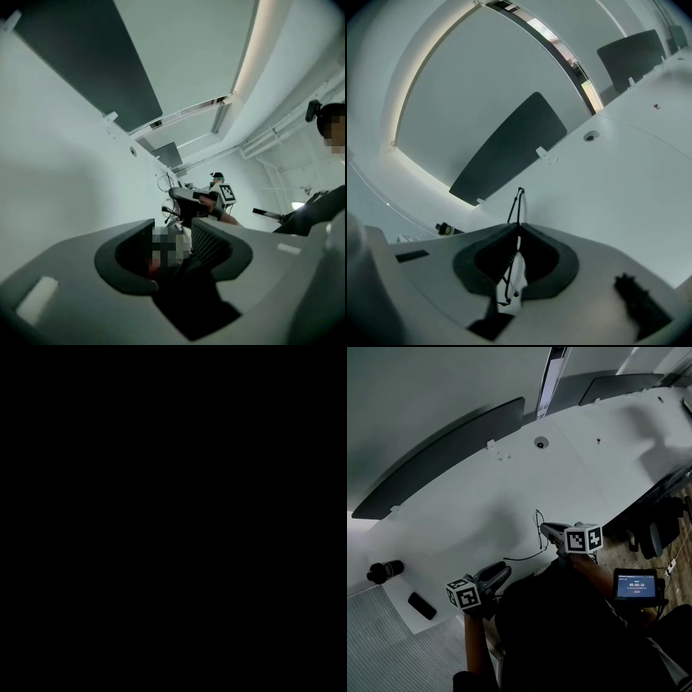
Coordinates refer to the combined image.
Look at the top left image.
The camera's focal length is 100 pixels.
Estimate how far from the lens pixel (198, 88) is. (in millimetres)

Approximately 613 mm.

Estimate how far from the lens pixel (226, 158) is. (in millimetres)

Approximately 2742 mm.

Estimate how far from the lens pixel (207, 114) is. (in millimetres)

Approximately 1029 mm.

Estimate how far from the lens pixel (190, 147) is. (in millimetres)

Approximately 1635 mm.

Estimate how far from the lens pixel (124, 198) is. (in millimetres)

Approximately 354 mm.

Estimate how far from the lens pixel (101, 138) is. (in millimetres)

Approximately 340 mm.

